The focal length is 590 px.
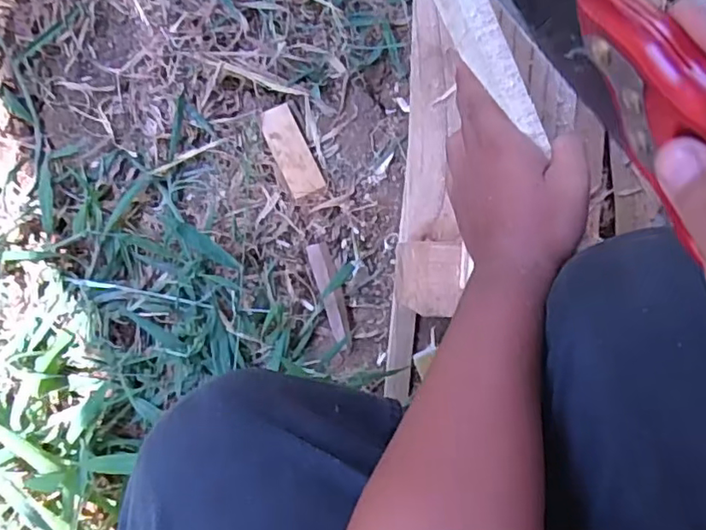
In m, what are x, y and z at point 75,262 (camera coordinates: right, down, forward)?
(-0.270, -0.003, 0.573)

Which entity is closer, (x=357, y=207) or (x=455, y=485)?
(x=455, y=485)

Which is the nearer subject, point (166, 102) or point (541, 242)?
point (541, 242)

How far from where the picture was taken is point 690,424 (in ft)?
0.90

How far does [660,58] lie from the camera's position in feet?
0.68

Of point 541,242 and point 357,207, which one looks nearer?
point 541,242

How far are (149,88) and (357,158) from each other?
216 mm

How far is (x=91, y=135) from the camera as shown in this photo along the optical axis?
0.57 meters

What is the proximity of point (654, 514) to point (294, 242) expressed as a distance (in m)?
0.40

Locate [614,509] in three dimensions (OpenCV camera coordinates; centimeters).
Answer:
(13.2, 12.4, 29.8)

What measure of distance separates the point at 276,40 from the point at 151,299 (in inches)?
11.19

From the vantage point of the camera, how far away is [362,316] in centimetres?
62.2

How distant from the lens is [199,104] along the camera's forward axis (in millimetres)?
575

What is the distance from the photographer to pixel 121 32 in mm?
574

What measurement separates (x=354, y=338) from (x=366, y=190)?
0.513 ft

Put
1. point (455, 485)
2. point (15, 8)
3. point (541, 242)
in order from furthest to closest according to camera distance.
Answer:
point (15, 8) → point (541, 242) → point (455, 485)

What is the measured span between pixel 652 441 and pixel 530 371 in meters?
0.07

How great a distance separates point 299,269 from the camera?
1.968 feet

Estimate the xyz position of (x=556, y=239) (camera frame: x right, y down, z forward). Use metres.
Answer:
(0.129, -0.016, 0.374)

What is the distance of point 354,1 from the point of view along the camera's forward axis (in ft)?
1.96

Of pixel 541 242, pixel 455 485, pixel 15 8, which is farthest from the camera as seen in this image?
pixel 15 8

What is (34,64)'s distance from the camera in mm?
559

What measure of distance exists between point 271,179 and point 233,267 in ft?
0.32
